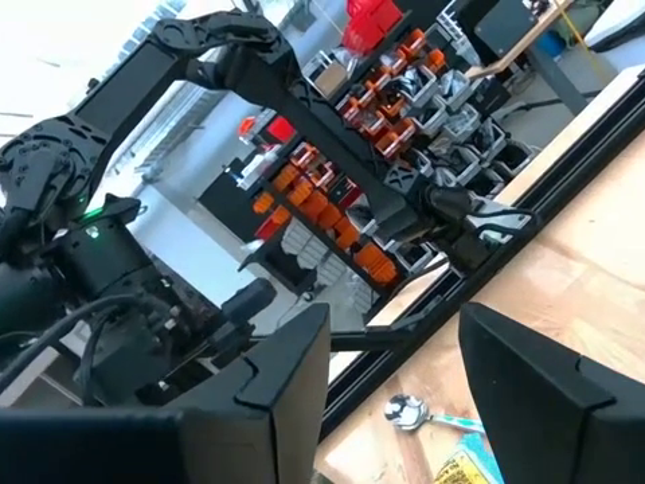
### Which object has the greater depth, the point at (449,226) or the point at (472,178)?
The point at (472,178).

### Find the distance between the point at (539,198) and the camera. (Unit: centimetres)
54.2 cm.

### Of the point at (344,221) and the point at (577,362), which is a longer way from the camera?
The point at (344,221).

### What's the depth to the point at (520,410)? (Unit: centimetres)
7.3 cm.

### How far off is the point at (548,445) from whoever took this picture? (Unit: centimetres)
6.4 cm.

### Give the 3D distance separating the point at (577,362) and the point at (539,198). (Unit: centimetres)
53.5 cm.

